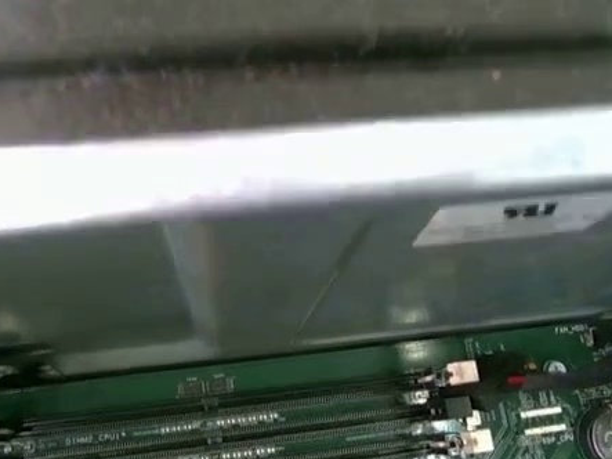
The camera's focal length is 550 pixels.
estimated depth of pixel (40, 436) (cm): 15.7
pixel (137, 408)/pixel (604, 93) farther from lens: pixel (137, 408)
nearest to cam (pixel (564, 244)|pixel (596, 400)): pixel (564, 244)
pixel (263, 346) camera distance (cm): 16.1
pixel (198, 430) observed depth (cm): 16.5
